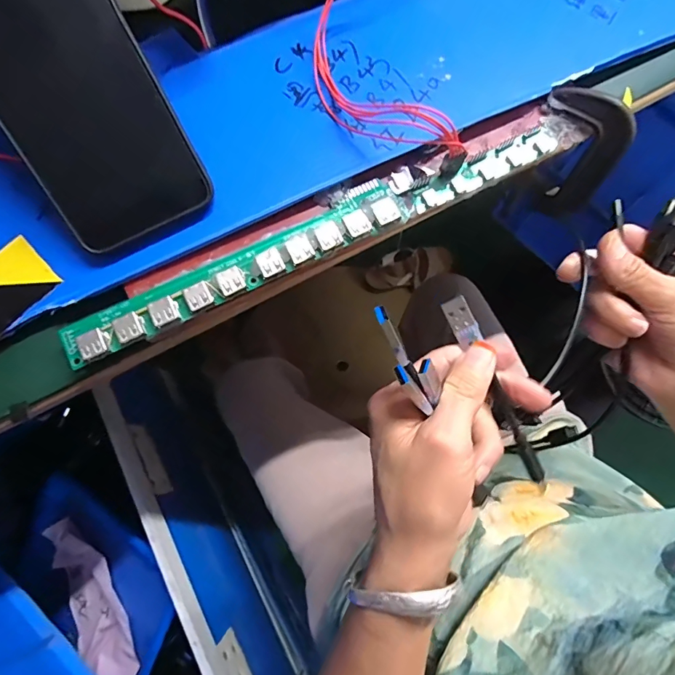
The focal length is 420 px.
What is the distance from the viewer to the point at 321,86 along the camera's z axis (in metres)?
0.256

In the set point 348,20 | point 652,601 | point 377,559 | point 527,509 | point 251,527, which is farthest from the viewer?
point 251,527

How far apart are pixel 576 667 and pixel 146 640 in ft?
1.564

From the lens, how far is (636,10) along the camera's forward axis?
284mm

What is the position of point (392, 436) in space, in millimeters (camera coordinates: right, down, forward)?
(26, 47, 198)

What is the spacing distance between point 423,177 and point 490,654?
27.6cm

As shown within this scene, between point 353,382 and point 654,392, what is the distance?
28.33 inches

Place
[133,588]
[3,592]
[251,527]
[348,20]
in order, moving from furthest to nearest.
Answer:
[251,527]
[133,588]
[3,592]
[348,20]

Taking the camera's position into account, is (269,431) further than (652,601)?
Yes

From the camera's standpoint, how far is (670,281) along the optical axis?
0.235 meters

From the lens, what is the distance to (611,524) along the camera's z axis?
256mm

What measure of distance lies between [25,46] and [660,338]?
1.255ft

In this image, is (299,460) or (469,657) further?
(299,460)

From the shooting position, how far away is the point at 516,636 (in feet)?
0.794

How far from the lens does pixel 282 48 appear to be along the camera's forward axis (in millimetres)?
268

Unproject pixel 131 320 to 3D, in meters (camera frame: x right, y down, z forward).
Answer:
(-0.109, -0.009, 0.222)

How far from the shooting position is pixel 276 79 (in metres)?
0.261

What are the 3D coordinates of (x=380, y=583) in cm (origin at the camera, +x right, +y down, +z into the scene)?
(2.0, 11.4, 19.5)

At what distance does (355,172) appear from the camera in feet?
0.804

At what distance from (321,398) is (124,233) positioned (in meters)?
0.722

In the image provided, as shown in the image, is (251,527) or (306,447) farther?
(251,527)

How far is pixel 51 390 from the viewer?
0.756 feet

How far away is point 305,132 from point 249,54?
7.1cm
